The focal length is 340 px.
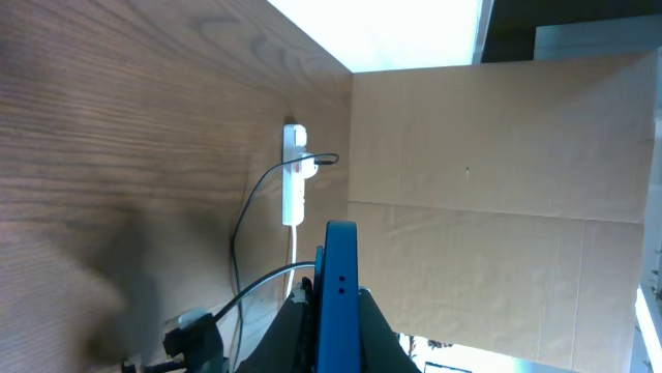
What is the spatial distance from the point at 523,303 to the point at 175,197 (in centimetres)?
91.3

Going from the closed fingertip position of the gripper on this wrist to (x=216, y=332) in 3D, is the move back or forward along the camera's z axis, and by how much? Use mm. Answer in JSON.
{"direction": "forward", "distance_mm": 258}

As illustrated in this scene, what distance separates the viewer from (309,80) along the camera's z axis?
2.578 ft

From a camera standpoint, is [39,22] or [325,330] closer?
[325,330]

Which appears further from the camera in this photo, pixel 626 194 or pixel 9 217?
pixel 626 194

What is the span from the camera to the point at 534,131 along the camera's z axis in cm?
86.6

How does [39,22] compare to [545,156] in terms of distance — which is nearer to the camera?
[39,22]

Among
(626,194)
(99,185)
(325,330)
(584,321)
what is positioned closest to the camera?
(325,330)

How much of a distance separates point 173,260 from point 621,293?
3.307 feet

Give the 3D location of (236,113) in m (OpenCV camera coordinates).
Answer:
(-0.154, -0.116, 0.532)

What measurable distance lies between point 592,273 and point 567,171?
0.864 ft

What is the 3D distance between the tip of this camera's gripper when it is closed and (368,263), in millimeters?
998

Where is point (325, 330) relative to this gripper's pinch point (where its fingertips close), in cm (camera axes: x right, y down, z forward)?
(-0.1, -0.3, -2.4)

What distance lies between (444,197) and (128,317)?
0.81 metres

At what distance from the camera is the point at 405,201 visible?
100.7cm

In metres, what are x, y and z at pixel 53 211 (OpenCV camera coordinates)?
(-0.249, 0.022, 0.295)

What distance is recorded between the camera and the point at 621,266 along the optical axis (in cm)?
81.5

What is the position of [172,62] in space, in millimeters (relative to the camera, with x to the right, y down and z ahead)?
(-197, -151, 408)

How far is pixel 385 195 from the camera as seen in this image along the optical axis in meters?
1.03

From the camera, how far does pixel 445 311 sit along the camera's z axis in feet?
3.23

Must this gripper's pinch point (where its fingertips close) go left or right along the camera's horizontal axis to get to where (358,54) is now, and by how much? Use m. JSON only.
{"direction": "right", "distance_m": 0.067}

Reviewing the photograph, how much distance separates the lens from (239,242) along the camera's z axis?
561 mm

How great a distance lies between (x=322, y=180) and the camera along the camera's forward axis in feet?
2.91

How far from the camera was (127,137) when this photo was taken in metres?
0.36

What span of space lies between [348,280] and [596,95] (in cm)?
99.7

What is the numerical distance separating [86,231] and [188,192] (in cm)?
13.8

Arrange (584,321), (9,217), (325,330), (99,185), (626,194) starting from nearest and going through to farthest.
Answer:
(325,330) → (9,217) → (99,185) → (626,194) → (584,321)
